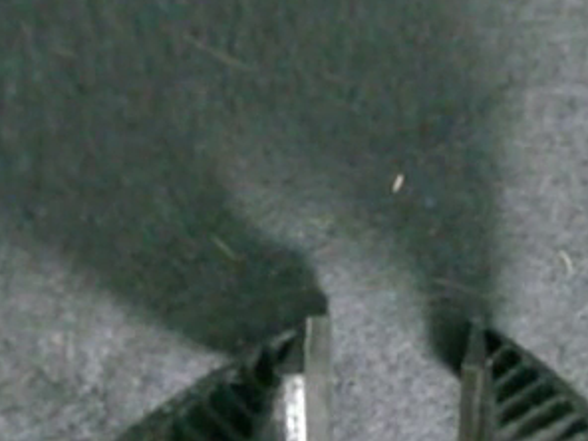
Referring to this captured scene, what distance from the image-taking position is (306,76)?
0.11 meters

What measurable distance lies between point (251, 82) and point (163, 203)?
0.063ft

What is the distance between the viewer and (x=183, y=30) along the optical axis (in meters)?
0.11

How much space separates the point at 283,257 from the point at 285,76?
2.3 centimetres

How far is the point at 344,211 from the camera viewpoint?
0.381 feet

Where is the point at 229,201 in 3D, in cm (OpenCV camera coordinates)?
(-0.8, -0.2, 11.6)

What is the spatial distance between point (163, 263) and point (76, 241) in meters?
0.01

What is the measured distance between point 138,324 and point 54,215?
0.02m

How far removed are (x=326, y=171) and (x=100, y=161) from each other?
0.092 ft

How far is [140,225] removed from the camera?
0.12 m

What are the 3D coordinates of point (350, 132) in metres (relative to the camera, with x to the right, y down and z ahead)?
(0.007, -0.011, 0.113)

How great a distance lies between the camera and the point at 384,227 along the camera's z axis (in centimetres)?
11.7

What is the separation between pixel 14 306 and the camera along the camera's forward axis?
0.12 meters

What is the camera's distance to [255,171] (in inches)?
4.52

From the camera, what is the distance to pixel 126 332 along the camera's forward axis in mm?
121

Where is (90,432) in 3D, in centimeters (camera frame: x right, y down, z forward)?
(-2.7, 2.8, 12.4)

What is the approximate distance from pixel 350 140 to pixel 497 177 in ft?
0.07

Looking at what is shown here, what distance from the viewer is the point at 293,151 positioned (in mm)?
114
